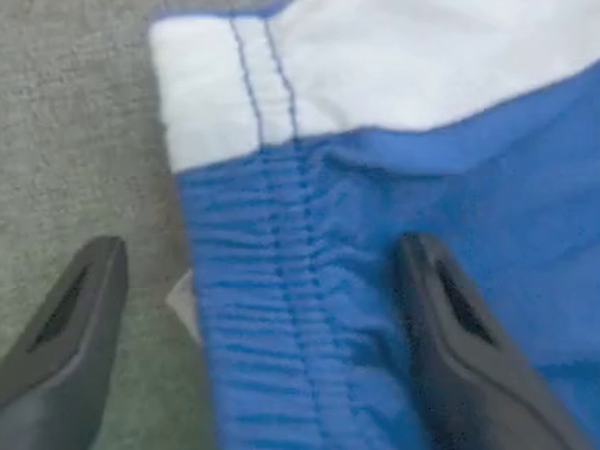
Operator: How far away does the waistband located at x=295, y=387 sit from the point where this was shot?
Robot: 9.6 centimetres
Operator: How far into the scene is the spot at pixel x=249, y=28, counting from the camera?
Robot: 11.2 centimetres
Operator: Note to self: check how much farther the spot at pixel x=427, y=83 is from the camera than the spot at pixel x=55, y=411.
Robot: 4.0 centimetres
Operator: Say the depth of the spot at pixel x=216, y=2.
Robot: 12.7 centimetres
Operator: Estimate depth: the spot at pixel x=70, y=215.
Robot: 11.0 centimetres
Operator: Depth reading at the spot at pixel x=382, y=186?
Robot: 11.3 centimetres
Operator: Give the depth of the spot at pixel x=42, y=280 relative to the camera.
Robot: 10.6 centimetres
